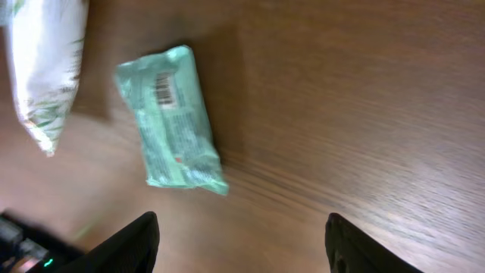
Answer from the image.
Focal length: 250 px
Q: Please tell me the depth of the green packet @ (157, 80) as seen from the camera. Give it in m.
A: 0.174 metres
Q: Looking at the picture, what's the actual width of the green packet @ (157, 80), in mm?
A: 55 millimetres
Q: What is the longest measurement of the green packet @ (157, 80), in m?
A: 0.112 metres
